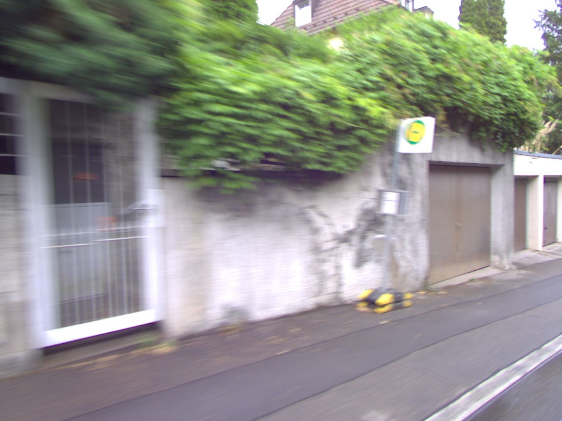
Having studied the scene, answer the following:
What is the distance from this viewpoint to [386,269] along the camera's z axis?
19.7ft

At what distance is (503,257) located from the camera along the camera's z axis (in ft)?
32.5

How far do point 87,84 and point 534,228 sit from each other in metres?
13.8

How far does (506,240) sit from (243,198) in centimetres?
788

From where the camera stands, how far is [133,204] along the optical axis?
372cm

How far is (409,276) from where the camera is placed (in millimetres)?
6966

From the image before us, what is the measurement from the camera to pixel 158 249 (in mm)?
3997

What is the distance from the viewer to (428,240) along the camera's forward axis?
7.34 metres

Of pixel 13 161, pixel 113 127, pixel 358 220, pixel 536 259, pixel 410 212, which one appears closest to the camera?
pixel 113 127

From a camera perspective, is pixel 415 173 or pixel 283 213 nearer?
pixel 283 213

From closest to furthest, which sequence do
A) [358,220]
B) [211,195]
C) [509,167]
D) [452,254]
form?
1. [211,195]
2. [358,220]
3. [452,254]
4. [509,167]

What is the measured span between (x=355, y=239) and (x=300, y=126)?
215 centimetres

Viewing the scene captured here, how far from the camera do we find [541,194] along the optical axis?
1280cm

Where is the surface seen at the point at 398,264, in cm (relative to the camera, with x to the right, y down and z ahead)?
(191, 86, 674)

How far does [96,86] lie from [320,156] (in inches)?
114

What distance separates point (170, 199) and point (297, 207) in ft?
5.83

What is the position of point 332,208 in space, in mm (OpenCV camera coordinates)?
(705, -25, 5635)

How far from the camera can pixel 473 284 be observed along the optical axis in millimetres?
7982

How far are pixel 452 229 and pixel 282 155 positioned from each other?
5.38 metres

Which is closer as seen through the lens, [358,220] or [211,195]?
[211,195]

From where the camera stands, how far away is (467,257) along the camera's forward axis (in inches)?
354

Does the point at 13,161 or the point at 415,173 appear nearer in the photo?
the point at 13,161

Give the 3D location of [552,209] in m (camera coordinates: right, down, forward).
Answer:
(9.31, -0.03, 14.48)
